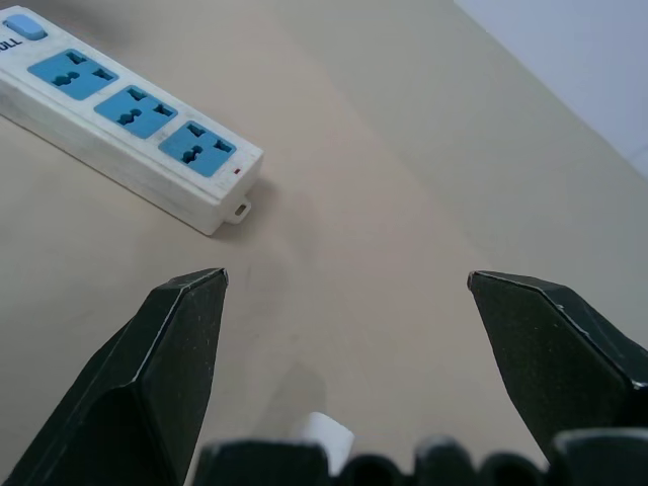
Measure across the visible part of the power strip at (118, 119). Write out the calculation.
True size: about 5.4 cm
Edge pixels: (91, 166), (143, 79)
Apparent size = sqrt((143 - 91)^2 + (166 - 79)^2) = 101 px
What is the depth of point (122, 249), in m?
0.18
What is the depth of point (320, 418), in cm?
17.2
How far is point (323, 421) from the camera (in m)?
0.17
